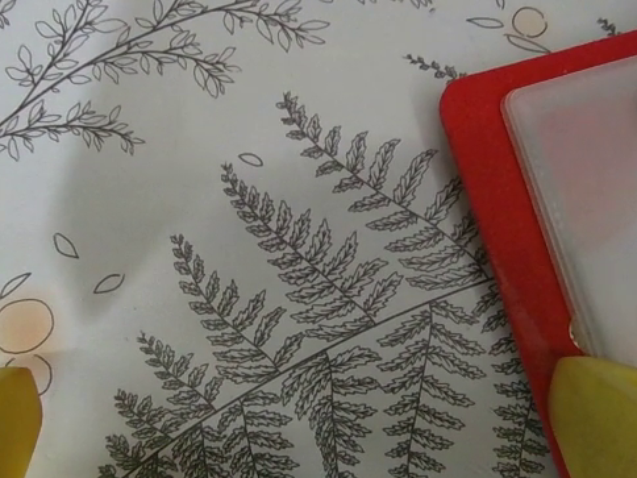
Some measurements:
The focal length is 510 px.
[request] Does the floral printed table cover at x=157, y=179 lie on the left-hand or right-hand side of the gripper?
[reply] left
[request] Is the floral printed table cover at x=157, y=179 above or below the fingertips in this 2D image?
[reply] above
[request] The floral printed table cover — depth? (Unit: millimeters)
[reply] 109 mm
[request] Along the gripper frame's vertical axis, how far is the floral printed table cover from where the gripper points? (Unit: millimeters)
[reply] 28 mm up
